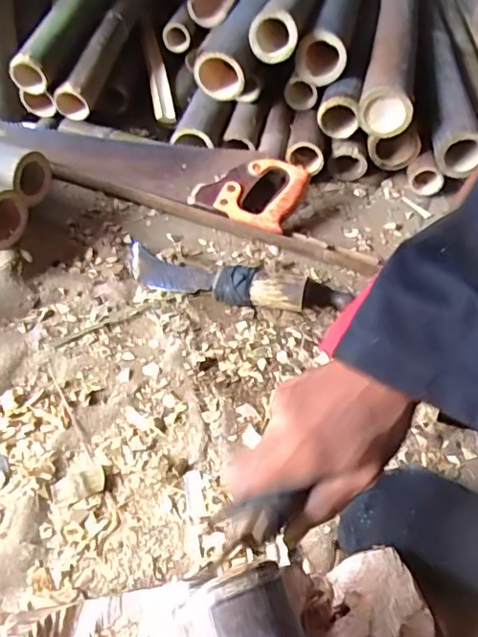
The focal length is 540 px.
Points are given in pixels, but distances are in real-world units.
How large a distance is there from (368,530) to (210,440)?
0.547ft

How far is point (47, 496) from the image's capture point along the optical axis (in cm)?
48.7

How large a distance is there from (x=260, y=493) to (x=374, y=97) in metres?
0.59

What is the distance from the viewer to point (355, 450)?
1.129 feet

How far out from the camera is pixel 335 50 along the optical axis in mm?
791

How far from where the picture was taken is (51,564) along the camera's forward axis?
452 millimetres

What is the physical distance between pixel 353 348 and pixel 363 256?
0.41 meters

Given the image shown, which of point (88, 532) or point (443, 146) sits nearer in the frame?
point (88, 532)

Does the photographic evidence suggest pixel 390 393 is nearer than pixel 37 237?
Yes

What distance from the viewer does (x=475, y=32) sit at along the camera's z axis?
39.24 inches

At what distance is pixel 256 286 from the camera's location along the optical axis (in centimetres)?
63.6

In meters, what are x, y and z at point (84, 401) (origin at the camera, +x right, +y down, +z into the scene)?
(-0.160, 0.086, 0.556)

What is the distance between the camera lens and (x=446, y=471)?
542mm

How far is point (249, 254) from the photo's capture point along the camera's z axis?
0.74 m

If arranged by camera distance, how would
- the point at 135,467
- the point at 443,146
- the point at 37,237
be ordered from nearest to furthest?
the point at 135,467 < the point at 37,237 < the point at 443,146

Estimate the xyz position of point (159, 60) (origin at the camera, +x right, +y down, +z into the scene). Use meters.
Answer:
(-0.150, -0.486, 0.987)

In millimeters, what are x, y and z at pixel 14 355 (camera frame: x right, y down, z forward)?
(-246, 41, 582)

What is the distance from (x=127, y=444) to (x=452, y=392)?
313mm

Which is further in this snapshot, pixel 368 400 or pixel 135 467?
pixel 135 467

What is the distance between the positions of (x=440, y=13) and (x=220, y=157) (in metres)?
0.57

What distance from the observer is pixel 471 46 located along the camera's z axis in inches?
39.30

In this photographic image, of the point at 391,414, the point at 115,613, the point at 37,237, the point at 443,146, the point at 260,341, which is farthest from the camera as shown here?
the point at 443,146

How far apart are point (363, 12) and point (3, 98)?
645 millimetres
